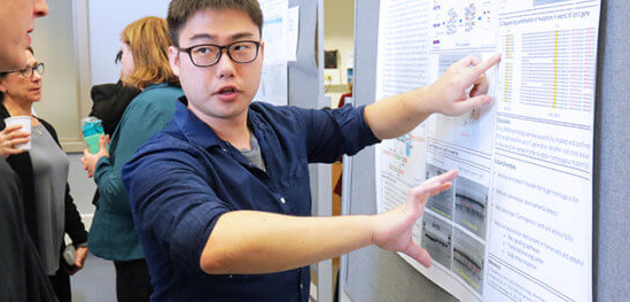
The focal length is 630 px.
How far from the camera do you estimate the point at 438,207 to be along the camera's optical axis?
1.21m

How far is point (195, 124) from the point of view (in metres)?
1.28

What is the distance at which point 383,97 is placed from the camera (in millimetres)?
1550

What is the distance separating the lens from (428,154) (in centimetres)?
129

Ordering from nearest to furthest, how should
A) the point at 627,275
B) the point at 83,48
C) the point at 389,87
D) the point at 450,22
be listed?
the point at 627,275 < the point at 450,22 < the point at 389,87 < the point at 83,48

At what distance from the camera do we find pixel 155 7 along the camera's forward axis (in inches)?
148

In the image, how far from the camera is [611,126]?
794mm

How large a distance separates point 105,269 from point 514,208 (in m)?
3.31

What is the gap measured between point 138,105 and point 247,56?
0.94m

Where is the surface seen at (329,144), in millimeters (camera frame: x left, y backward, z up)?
(-37, -1505, 18)

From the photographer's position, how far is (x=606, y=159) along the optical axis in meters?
0.81

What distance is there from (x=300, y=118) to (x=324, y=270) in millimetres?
635

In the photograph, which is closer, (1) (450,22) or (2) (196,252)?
(2) (196,252)

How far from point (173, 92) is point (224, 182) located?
107cm

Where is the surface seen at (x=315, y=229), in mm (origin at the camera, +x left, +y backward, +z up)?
(-1, -920, -113)

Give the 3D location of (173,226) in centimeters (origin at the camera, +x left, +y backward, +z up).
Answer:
(22, -99, -12)

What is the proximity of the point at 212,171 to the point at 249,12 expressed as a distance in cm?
42

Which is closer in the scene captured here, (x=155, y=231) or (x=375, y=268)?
(x=155, y=231)

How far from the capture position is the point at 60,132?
451cm

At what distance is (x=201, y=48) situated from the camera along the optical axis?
1.38m

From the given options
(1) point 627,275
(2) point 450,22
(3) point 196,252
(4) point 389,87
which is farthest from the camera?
(4) point 389,87

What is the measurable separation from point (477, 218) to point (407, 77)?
0.42 m

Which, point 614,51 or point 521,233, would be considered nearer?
point 614,51
